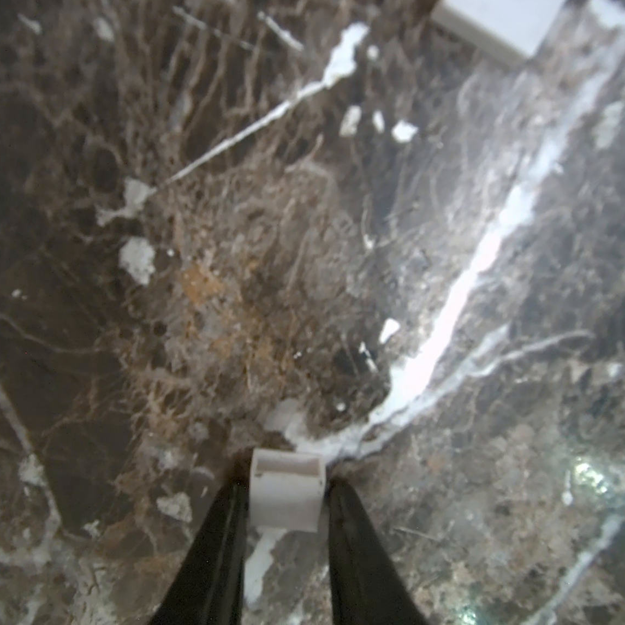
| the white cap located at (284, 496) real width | 1.9 cm |
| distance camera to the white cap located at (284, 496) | 9.3 cm |
